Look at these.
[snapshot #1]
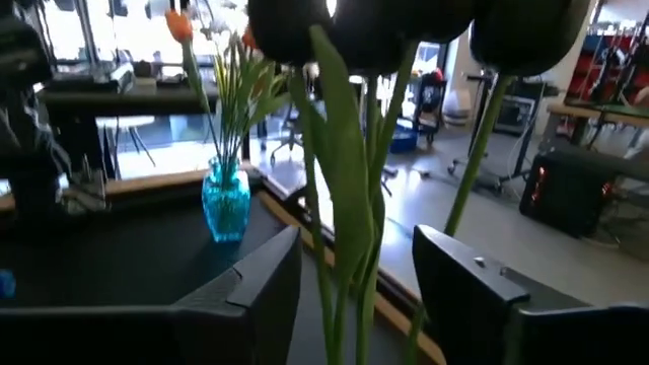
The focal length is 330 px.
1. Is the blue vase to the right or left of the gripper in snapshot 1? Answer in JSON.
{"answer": "left"}
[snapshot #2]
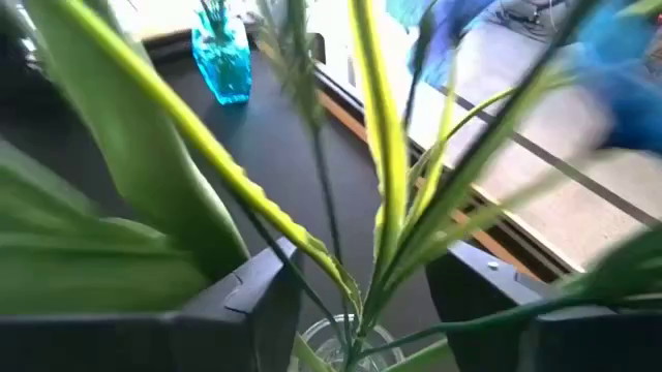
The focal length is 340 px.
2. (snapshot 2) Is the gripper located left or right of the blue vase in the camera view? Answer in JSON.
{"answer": "right"}
